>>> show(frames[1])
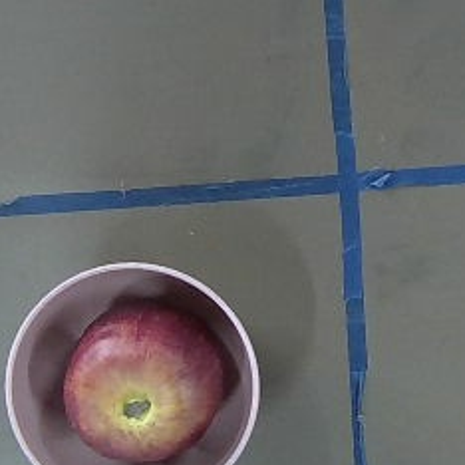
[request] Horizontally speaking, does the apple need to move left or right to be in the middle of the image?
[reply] Right.
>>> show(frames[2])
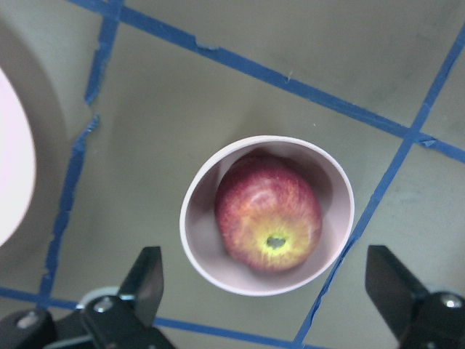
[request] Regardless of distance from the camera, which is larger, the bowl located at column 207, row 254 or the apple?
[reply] The bowl.
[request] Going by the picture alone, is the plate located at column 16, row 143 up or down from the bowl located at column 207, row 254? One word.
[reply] Up.
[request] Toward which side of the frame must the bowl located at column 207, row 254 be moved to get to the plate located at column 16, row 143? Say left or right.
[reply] Left.
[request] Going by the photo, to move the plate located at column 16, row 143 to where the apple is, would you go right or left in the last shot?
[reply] Right.
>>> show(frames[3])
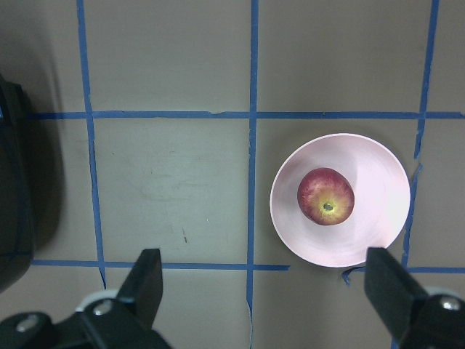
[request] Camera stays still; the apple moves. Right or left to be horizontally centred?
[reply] Left.
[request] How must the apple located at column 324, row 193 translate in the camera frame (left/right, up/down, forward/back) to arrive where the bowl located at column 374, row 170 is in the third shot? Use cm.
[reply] Right: 8.5 centimeters; up: 2.8 centimeters; forward: 5.8 centimeters.
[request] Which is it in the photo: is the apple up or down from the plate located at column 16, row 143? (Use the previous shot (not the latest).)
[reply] Down.
